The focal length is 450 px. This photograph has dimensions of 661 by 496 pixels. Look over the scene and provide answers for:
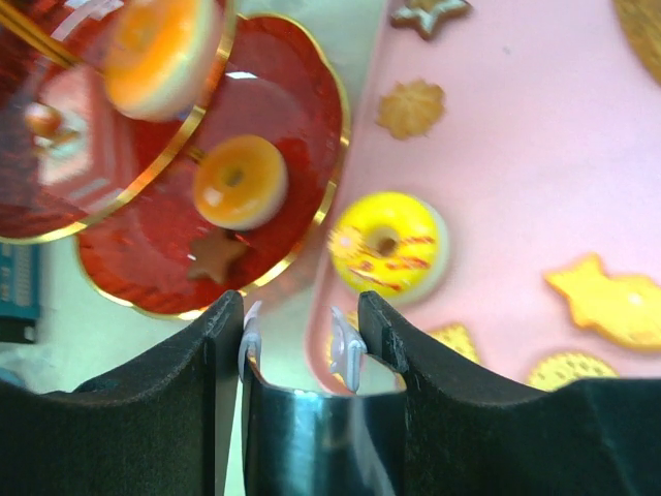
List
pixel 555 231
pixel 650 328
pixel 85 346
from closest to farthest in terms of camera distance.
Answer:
pixel 650 328
pixel 555 231
pixel 85 346

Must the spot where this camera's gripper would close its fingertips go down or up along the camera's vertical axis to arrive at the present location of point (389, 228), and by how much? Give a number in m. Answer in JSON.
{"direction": "up", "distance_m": 0.029}

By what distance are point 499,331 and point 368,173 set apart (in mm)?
128

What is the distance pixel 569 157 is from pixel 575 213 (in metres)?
0.03

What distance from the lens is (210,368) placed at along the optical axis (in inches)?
3.61

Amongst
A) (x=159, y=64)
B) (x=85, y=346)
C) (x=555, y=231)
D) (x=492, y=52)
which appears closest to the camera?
(x=159, y=64)

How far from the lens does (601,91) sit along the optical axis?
266mm

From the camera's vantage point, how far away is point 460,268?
0.876ft

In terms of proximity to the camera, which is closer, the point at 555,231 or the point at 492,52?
the point at 555,231

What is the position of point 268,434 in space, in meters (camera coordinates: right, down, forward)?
(-0.012, 0.035, 0.084)

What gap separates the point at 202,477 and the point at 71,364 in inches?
13.09

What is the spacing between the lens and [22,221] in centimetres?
20.8

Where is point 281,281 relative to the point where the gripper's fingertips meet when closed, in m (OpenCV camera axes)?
(-0.024, 0.005, 0.159)

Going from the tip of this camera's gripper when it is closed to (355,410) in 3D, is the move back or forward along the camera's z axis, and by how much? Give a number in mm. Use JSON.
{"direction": "back", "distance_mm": 71}

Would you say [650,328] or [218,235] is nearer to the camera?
[650,328]

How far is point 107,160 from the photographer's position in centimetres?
19.4

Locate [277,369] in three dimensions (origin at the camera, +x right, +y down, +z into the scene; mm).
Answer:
(-35, 80, 292)

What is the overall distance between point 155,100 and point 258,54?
0.17 metres

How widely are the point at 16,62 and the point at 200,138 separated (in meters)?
0.14

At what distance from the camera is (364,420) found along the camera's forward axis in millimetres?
79

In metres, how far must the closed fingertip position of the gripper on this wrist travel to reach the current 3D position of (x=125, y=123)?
0.13

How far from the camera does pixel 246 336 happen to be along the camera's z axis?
0.12 m

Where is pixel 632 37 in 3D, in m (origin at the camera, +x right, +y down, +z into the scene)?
(0.170, -0.118, 0.262)

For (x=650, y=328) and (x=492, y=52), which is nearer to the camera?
(x=650, y=328)

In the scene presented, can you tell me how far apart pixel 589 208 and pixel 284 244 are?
17.9 cm

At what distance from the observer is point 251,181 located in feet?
0.97

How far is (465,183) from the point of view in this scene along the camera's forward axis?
0.28 meters
